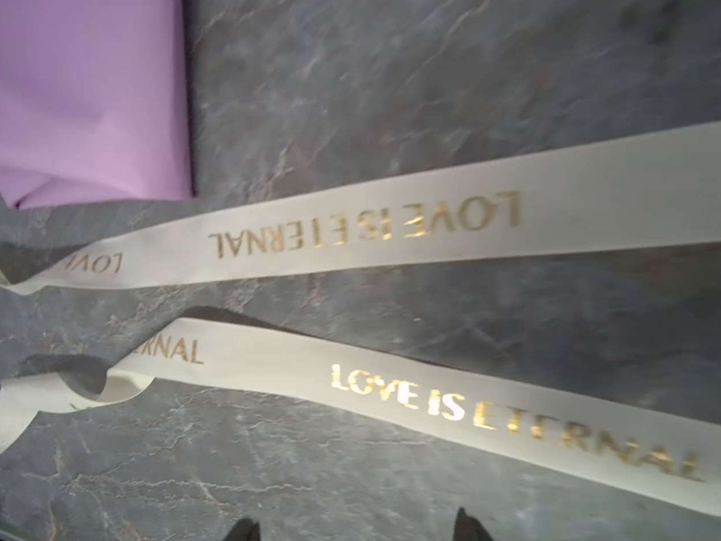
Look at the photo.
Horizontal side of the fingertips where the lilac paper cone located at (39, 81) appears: left
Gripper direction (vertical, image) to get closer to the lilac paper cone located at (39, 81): up.
